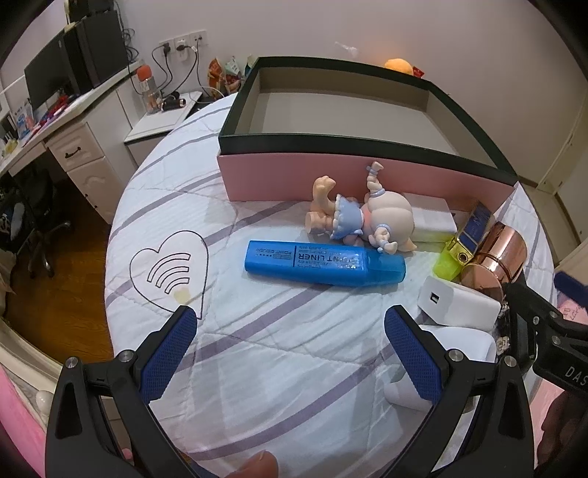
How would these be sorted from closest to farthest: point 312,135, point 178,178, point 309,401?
point 309,401 < point 312,135 < point 178,178

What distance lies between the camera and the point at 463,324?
0.328 ft

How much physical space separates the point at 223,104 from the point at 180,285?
0.261 m

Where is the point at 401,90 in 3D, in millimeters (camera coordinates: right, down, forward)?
(183, -244, 272)

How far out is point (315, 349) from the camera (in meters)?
0.119

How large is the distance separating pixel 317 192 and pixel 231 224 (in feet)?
0.224

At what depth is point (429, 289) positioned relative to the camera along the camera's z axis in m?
0.126

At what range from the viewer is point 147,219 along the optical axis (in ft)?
0.540

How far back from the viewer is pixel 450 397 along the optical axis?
0.042 m

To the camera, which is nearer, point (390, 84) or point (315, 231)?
point (315, 231)

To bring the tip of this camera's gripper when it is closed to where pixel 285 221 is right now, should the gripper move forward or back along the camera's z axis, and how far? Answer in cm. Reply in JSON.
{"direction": "forward", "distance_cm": 3.5}

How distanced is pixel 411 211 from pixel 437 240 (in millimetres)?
42

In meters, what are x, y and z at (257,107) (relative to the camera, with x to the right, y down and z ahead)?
(-0.040, -0.172, 0.251)

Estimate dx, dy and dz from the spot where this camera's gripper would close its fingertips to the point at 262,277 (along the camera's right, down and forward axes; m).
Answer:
(-0.017, -0.012, 0.012)

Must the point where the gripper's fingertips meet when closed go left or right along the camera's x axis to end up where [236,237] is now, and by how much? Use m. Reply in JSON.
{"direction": "left", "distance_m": 0.037}

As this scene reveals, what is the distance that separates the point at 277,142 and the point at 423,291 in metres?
0.140

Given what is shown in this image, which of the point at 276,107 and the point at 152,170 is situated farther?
the point at 276,107

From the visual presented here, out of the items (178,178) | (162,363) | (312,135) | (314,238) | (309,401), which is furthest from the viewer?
(178,178)

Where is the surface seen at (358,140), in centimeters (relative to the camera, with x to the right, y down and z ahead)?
(4.5, -6.6, 13.2)

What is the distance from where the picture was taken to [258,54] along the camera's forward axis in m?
0.801

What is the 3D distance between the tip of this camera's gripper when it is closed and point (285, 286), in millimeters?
12

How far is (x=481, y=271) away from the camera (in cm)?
11.6

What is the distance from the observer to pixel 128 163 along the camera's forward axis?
0.813 meters

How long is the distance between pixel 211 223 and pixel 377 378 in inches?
6.15

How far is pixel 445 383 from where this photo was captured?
0.171 feet

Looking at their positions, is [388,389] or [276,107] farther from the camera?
[276,107]

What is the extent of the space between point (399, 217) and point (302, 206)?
7.4 cm
